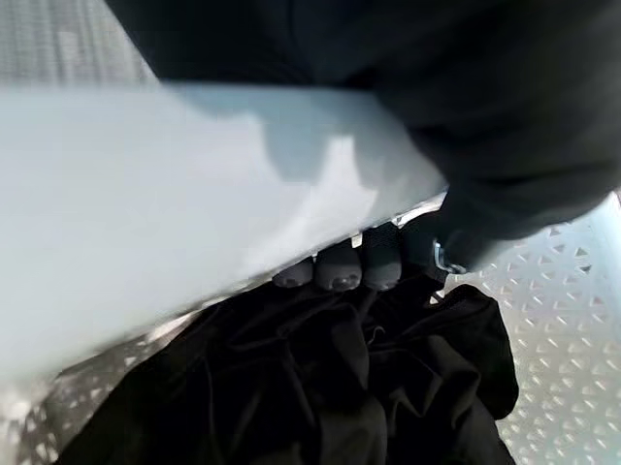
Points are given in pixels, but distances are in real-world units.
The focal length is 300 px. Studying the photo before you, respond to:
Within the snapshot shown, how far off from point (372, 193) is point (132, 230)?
55mm

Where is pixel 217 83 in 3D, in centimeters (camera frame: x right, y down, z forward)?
(-2.1, -3.5, 6.3)

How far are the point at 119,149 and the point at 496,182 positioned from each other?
0.070 meters

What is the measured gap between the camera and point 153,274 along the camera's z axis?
0.177 ft

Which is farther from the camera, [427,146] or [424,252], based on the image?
[424,252]

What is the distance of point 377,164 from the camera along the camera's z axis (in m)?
0.075

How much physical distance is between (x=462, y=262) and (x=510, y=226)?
0.023 metres

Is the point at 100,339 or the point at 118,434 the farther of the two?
the point at 118,434

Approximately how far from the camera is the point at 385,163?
0.077 metres

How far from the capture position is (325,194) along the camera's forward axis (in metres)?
0.070

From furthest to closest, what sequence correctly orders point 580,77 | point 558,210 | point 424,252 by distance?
point 424,252, point 558,210, point 580,77

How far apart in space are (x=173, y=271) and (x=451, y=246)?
7.8cm

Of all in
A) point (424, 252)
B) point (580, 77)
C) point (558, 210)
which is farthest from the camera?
point (424, 252)

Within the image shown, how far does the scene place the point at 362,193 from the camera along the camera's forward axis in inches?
3.04

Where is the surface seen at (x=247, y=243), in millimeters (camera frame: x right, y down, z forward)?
(-15, -1, 64)

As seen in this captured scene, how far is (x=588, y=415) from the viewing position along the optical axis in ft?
0.676

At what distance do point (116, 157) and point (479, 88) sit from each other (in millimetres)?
56

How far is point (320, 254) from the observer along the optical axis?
0.109m

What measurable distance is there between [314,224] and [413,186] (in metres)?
0.035

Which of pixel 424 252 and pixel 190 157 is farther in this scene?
pixel 424 252

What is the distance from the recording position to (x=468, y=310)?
200mm

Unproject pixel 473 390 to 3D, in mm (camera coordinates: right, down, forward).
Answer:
(84, 76, 164)

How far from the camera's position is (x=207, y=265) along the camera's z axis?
0.197 feet
